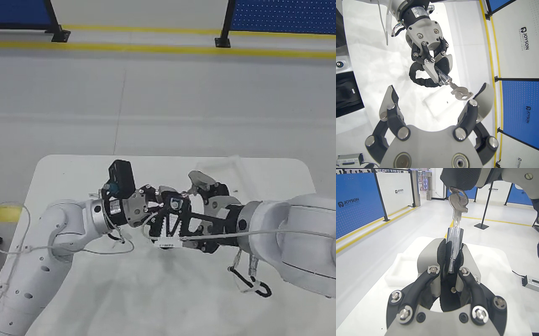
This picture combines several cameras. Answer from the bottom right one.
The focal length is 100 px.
more distant of the tabletop at (499, 268) / the key at (458, 202) = The tabletop.
deeper object, the lock at (455, 237) vs the point at (476, 329) = The lock at (455, 237).
measured distance the lock at (455, 237) to the tabletop at (499, 268) = 19.7 inches.
lens-to-point at (496, 204) distance = 170.8 inches.
the key at (458, 202) to the point at (487, 189) straight line = 209.9 inches.
the point at (447, 261) z distance from camera = 4.2 inches.
the point at (428, 262) camera depth = 3.3 inches.
the point at (524, 316) distance to camera = 12.6 inches.
